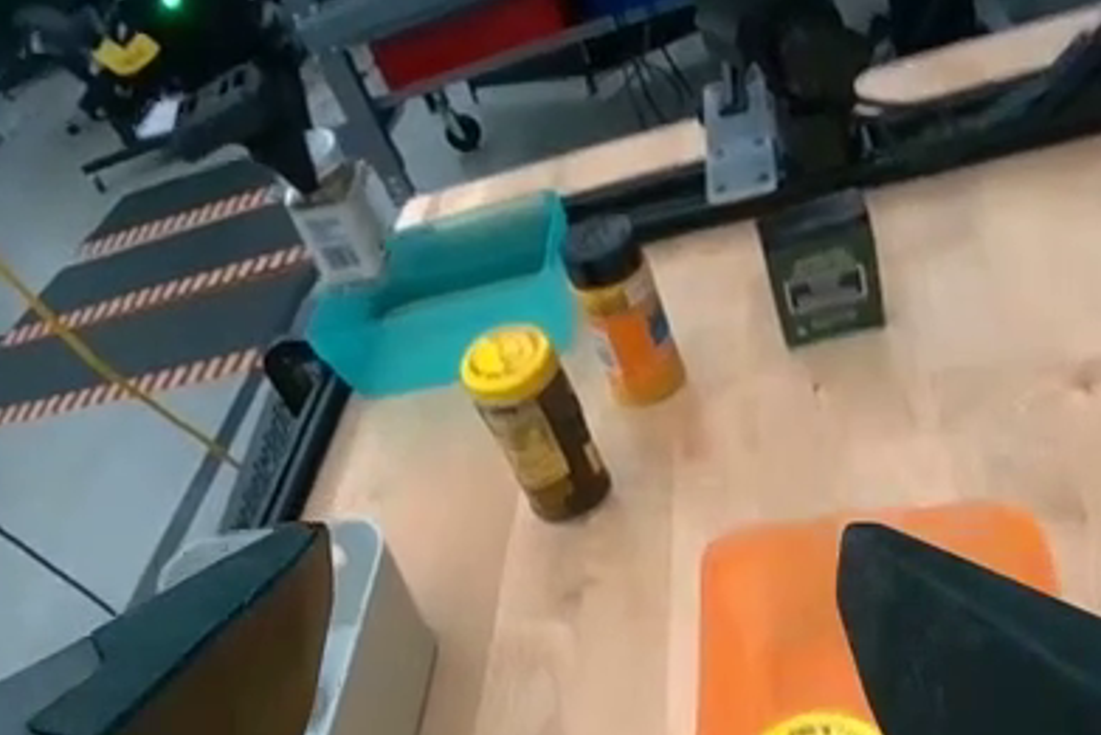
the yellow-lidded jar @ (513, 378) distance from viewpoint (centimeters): 45
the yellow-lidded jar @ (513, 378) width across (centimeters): 5
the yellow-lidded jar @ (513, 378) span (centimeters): 12
